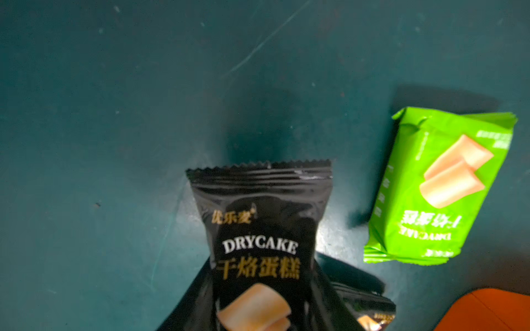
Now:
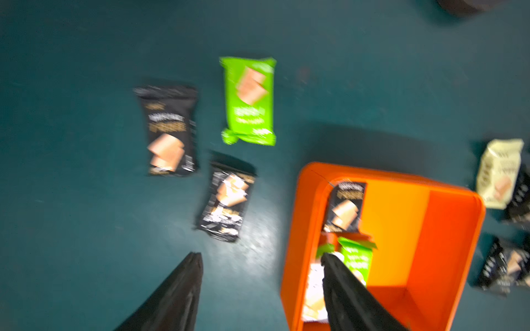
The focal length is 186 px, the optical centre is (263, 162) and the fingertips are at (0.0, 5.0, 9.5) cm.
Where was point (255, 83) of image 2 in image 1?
[464, 169]
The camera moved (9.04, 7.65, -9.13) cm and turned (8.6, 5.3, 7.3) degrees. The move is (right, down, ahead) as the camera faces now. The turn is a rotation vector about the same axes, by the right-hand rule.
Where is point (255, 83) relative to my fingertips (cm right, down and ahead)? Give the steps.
Same point in image 1: (464, 169)
Lens distortion: small
Corrected for the turn = (464, 169) rotated by (-8.6, -5.3, -7.3) degrees = (432, 173)
Disparity in x = 432 − 255 = 177 px
Pixels from centre = 432 − 263 = 169 px
Depth = (focal length × move right − pixels from centre × move ahead) / disparity = (186 × 9.04 − 169 × (-9.13)) / 177 = (1681.44 − (-1542.97)) / 177 = 3224.41 / 177 = 18.2 cm
Right of the camera ≈ -0.8 cm
Down from the camera ≈ -7.2 cm
From the fingertips = (right, down, depth) − fingertips = (-0.8, -7.2, 18.2) − (0.0, 5.0, 9.5) = (-0.8, -12.2, 8.7) cm
Between the fingers? no
